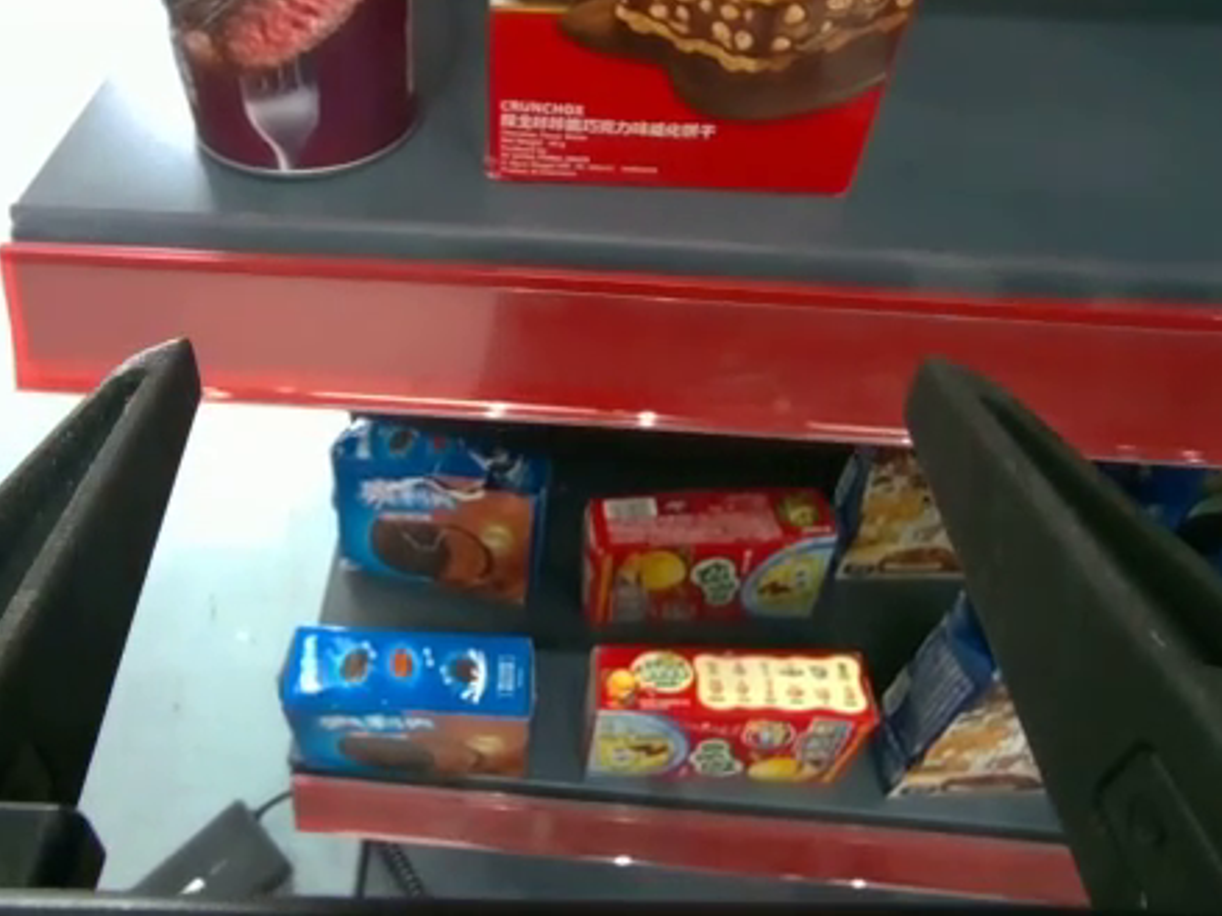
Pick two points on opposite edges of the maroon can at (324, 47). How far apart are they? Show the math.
Physical size: about 6.1 cm
Endpoints: (173, 47), (410, 47)
Apparent size = 410 - 173 = 237 px
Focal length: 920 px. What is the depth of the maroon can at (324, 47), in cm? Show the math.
Distance = focal length * physical size / apparent size = 920 * 6.1 / 237 = 23.7 cm
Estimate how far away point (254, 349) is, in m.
0.243
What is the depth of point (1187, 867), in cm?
7.4
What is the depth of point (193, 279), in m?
0.237
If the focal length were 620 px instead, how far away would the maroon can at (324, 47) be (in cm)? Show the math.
Distance = focal length * physical size / apparent size = 620 * 6.1 / 237 = 16.0 cm
